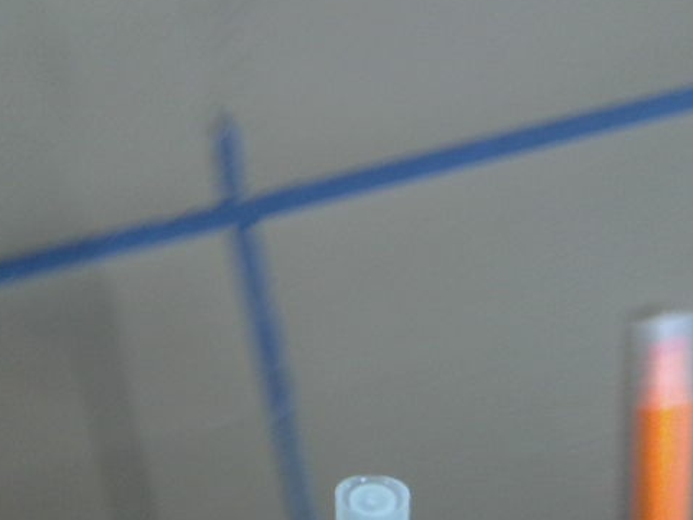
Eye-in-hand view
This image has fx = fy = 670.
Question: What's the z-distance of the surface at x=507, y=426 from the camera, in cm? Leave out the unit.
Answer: 28.9

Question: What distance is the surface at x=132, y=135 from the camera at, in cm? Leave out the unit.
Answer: 26.8

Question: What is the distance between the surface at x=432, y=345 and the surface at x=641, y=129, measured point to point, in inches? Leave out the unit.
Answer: 4.9

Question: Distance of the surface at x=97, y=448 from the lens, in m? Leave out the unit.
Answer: 0.274

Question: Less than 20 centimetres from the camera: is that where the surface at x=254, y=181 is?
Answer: no

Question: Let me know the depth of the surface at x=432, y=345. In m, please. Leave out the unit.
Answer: 0.284

